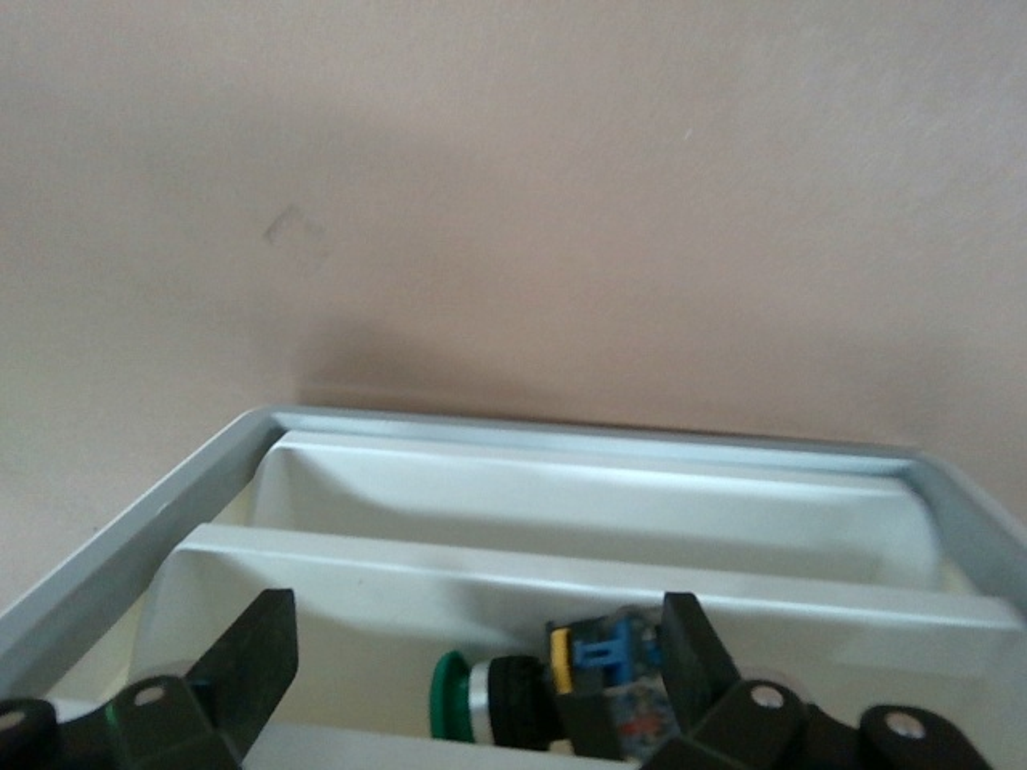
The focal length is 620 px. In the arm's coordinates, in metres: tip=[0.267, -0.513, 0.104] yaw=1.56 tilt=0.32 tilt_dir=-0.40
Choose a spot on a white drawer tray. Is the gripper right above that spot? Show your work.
White drawer tray: pixel (530, 506)
Where the gripper would land: (491, 577)
Error right in the picture ≈ 0.004 m
Error up in the picture ≈ -0.018 m (measured in the arm's xy plane; from this camera angle, the point appears above the landing spot)
Picture right, in the arm's axes = (cos(yaw), sin(yaw)) = (cos(1.56), sin(1.56)) = (0.011, 1.000)
Picture up, in the arm's axes = (-sin(yaw), cos(yaw)) = (-1.000, 0.011)
Move = error right × picture right + error up × picture up = 0.004 × (0.011, 1.000) + (-0.018) × (-1.000, 0.011) = (0.018, 0.004) m
Target = tip + move = (0.267, -0.513) + (0.018, 0.004) = (0.285, -0.509) m
Length of the move = √(0.018² + 0.004²) = 0.018 m
Lined up (within 0.02 m)? 0.018 < 0.02, so yes
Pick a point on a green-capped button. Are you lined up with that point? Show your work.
Green-capped button: pixel (462, 698)
Where the gripper would land: (491, 577)
Error right in the picture ≈ -0.008 m
Error up in the picture ≈ -0.033 m
Picture right, in the arm's axes = (cos(yaw), sin(yaw)) = (cos(1.56), sin(1.56)) = (0.011, 1.000)
Picture up, in the arm's axes = (-sin(yaw), cos(yaw)) = (-1.000, 0.011)
Move = error right × picture right + error up × picture up = -0.008 × (0.011, 1.000) + (-0.033) × (-1.000, 0.011) = (0.033, -0.008) m
Target = tip + move = (0.267, -0.513) + (0.033, -0.008) = (0.300, -0.521) m
Length of the move = √(0.033² + (-0.008)²) = 0.034 m
Lined up (within 0.02 m)? 0.034 ≥ 0.02, so no
